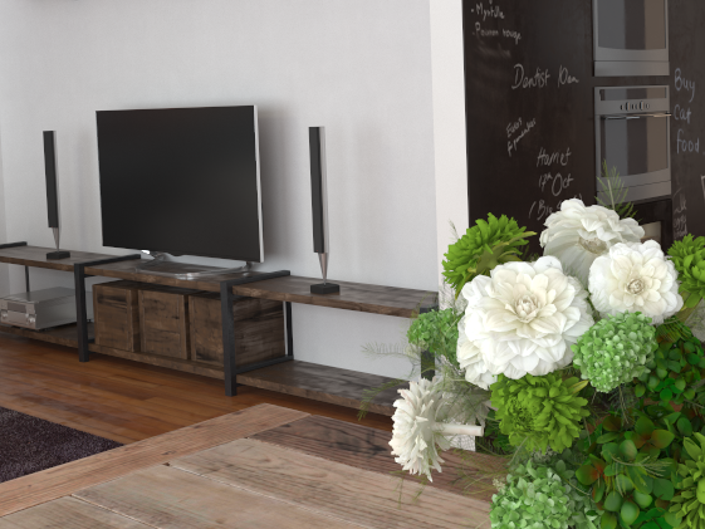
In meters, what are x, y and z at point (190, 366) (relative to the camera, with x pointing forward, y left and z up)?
(5.19, 0.74, -0.46)

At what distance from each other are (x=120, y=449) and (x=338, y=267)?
3160 millimetres

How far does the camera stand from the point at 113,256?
6.04 meters

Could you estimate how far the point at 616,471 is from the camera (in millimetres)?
859

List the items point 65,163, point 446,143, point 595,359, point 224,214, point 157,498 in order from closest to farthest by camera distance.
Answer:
point 595,359 → point 157,498 → point 446,143 → point 224,214 → point 65,163

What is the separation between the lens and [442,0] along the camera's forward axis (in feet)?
12.0

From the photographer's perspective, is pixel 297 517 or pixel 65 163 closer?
pixel 297 517

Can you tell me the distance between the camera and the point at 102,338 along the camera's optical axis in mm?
5680

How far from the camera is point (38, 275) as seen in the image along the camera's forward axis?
6.69m

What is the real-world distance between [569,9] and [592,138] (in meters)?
0.51

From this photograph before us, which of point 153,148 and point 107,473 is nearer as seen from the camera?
point 107,473

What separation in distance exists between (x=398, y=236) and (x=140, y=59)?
6.34 ft

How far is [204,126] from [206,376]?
3.88 feet

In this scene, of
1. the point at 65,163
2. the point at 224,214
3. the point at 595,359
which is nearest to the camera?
the point at 595,359

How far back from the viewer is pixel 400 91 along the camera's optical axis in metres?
4.55

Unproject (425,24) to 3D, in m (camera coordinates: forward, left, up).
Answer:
(4.41, -0.29, 0.96)

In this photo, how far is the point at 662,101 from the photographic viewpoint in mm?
4587

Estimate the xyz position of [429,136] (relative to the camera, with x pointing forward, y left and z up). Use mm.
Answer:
(4475, -310, 518)

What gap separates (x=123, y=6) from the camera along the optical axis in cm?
579

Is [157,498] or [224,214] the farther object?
[224,214]

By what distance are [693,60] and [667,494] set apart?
426 cm

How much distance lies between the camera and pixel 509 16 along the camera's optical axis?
3.79 m

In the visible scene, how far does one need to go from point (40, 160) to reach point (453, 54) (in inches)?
141
